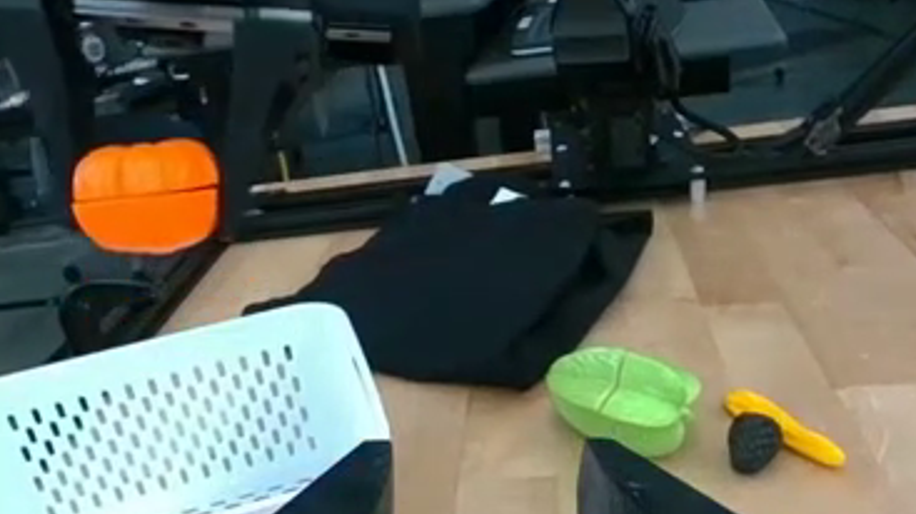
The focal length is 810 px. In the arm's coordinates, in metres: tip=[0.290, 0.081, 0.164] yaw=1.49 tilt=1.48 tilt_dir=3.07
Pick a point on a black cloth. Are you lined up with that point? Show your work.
Black cloth: at (477, 285)
Where the gripper would land, going straight down: below the image
Gap right in the image ≈ 0.008 m
Gap up in the image ≈ 0.404 m
Image right, in the arm's axes = (cos(yaw), sin(yaw)) = (cos(1.49), sin(1.49)) = (0.081, 0.997)
Image up, in the arm's axes = (-sin(yaw), cos(yaw)) = (-0.997, 0.081)
Move = gap right * image right + gap up * image up = 0.008 * (0.081, 0.997) + 0.404 * (-0.997, 0.081) = (-0.402, 0.041) m
New position = tip + move = (0.290, 0.081) + (-0.402, 0.041) = (-0.112, 0.122) m
Distance to move = sqrt((-0.402)^2 + 0.041^2) = 0.404 m
Lined up (within 0.02 m)? 0.404 >= 0.02, so no
